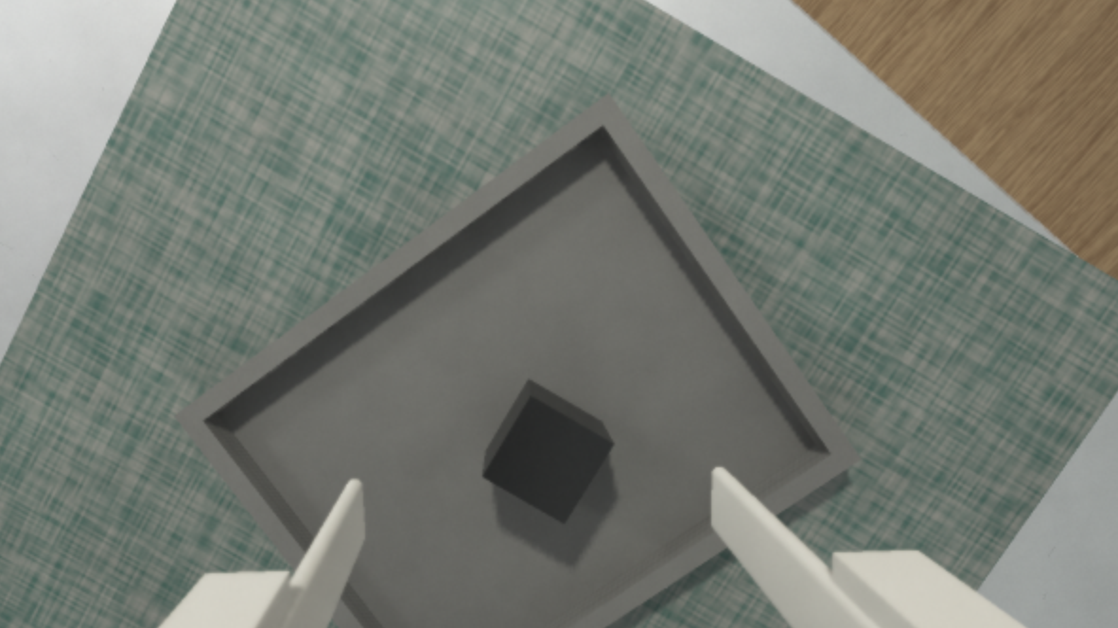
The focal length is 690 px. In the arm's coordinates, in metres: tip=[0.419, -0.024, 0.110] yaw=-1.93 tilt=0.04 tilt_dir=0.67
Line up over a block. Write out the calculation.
Block: at (547, 451)
Where the gripper would land: (530, 436)
Offset right in the picture ~ 0.005 m
Offset up in the picture ~ -0.005 m
Picture right, in the arm's axes = (cos(yaw), sin(yaw)) = (cos(-1.93), sin(-1.93)) = (-0.352, -0.936)
Picture up, in the arm's axes = (-sin(yaw), cos(yaw)) = (0.936, -0.352)
Move = offset right * picture right + offset up * picture up = 0.005 * (-0.352, -0.936) + (-0.005) * (0.936, -0.352) = (-0.006, -0.003) m
New position = tip + move = (0.419, -0.024) + (-0.006, -0.003) = (0.413, -0.027) m
Length of the move = sqrt((-0.006)**2 + (-0.003)**2) = 0.007 m
Already lined up (within 0.02 m)? 0.007 < 0.02, so yes
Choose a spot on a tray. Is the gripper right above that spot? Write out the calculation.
Tray: at (447, 377)
Where the gripper would land: (530, 436)
Offset right in the picture ~ -0.031 m
Offset up in the picture ~ 0.015 m
Picture right, in the arm's axes = (cos(yaw), sin(yaw)) = (cos(-1.93), sin(-1.93)) = (-0.352, -0.936)
Picture up, in the arm's axes = (-sin(yaw), cos(yaw)) = (0.936, -0.352)
Move = offset right * picture right + offset up * picture up = -0.031 * (-0.352, -0.936) + 0.015 * (0.936, -0.352) = (0.025, 0.024) m
New position = tip + move = (0.419, -0.024) + (0.025, 0.024) = (0.444, 0.000) m
Length of the move = sqrt(0.025**2 + 0.024**2) = 0.035 m
Lined up (within 0.02 m)? 0.035 >= 0.02, so no
